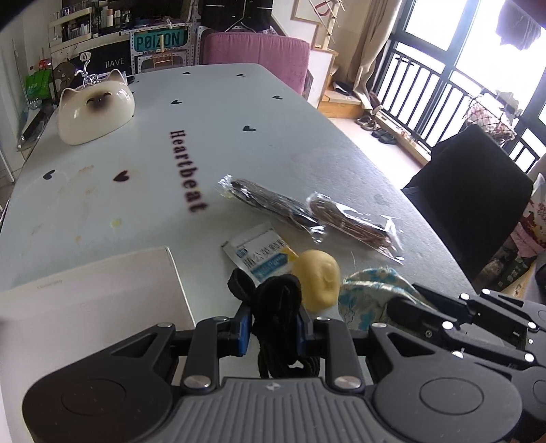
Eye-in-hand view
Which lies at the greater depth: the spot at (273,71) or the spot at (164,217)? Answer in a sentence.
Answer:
The spot at (273,71) is further.
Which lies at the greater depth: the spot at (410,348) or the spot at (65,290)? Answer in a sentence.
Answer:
The spot at (65,290) is further.
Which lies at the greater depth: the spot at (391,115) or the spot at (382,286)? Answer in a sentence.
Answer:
The spot at (391,115) is further.
